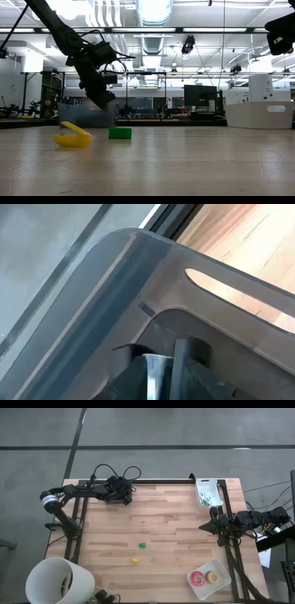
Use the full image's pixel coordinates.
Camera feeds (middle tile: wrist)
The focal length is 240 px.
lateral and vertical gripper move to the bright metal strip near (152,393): 0.6 centimeters to the left / 0.1 centimeters down
